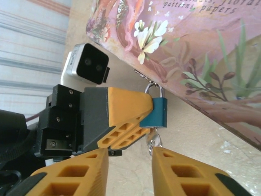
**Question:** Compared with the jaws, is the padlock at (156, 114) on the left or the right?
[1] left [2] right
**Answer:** [2] right

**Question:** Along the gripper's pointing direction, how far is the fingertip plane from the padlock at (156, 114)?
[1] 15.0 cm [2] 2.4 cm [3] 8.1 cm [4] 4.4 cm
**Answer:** [4] 4.4 cm

